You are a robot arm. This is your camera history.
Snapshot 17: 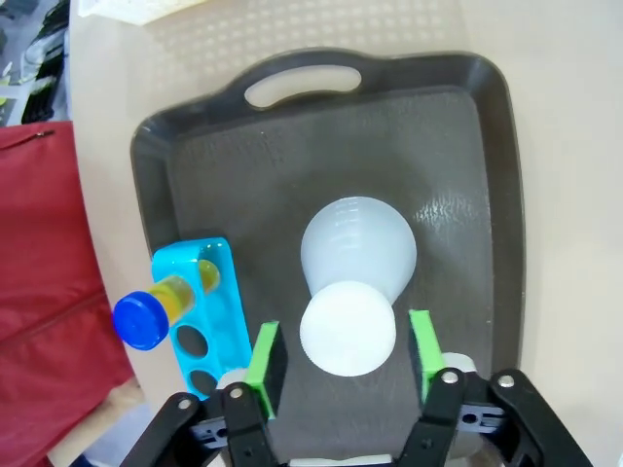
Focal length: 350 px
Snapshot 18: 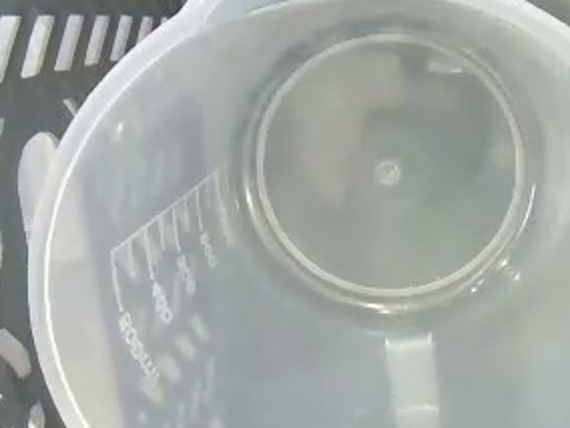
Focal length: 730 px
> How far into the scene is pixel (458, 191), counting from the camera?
18.1 cm
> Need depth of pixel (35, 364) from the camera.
12.7 cm
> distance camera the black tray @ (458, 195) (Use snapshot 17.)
24.6 cm
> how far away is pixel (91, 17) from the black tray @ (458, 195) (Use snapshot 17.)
38.7 cm
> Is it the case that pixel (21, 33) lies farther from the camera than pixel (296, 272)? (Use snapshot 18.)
No
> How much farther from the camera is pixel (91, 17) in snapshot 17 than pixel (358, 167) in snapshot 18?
7.5 cm
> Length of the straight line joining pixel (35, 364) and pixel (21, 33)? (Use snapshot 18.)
6.0 cm
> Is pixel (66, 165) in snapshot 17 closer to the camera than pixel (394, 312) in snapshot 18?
No
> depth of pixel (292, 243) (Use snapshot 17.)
27.2 cm
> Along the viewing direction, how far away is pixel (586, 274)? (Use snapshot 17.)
24.4 cm
